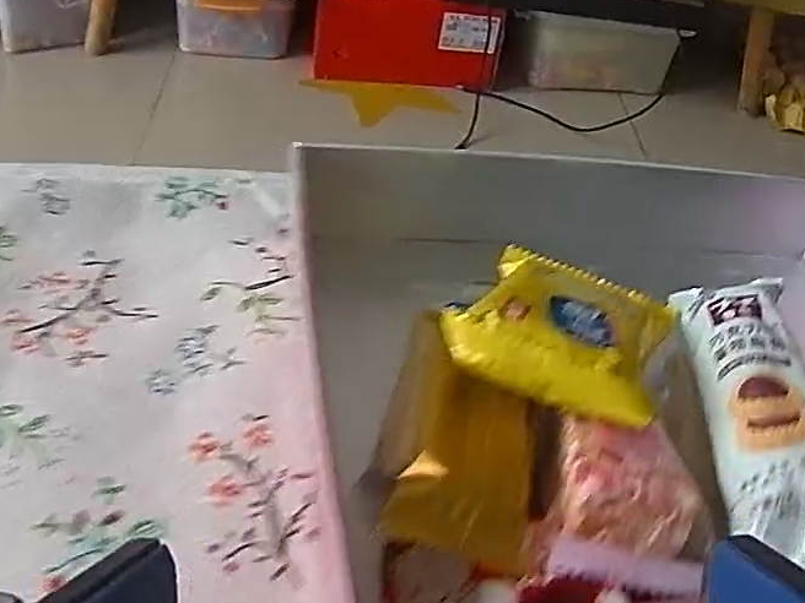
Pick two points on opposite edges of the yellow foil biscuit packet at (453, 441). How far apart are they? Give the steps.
Real size ≈ 4.5 cm
Edge pixels: (380, 435), (532, 449)
Apparent size = √((532 - 380)² + (449 - 435)²) = 153 px
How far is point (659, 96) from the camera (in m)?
1.177
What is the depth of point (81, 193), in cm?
35.4
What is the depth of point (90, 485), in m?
0.263
